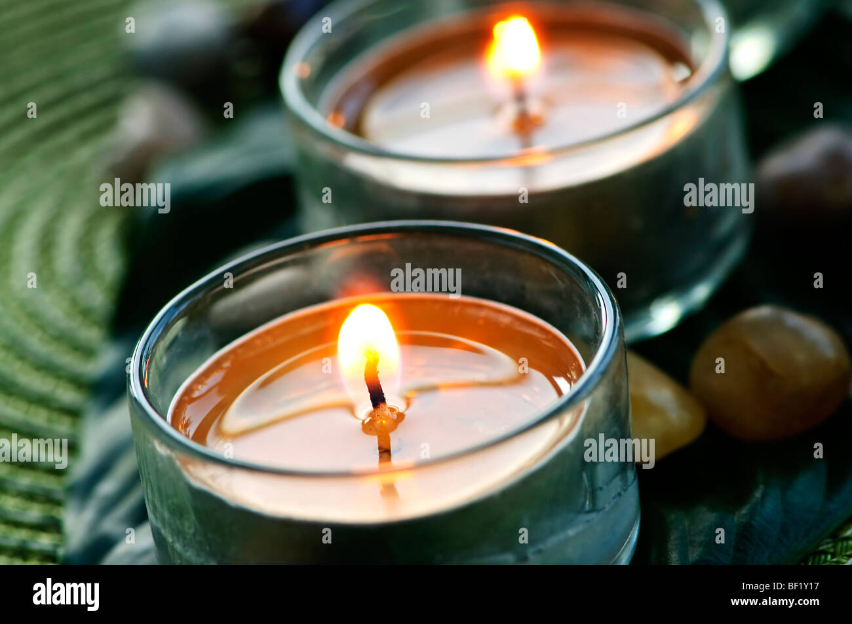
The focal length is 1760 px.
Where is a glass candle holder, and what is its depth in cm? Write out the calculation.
Pixel: (463, 480)
Edges: (132, 419), (626, 419)
Apparent size = 626 - 132 = 494 px
Real size: about 4.9 cm
Depth = focal length * real size / apparent size = 1760 * 4.9 / 494 = 17.5 cm
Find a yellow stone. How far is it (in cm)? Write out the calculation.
Pixel: (662, 408)
Edges: (627, 353), (685, 445)
Apparent size = sqrt((685 - 627)^2 + (445 - 353)^2) = 109 px
Real size: about 1.3 cm
Depth = focal length * real size / apparent size = 1760 * 1.3 / 109 = 21.0 cm
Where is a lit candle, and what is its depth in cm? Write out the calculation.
Pixel: (386, 406)
Edges: (134, 413), (624, 399)
Apparent size = sqrt((624 - 134)^2 + (413 - 399)^2) = 490 px
Real size: about 5.2 cm
Depth = focal length * real size / apparent size = 1760 * 5.2 / 490 = 18.7 cm
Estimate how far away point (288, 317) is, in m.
0.21
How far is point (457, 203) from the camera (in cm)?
21.9
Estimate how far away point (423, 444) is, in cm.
18.3
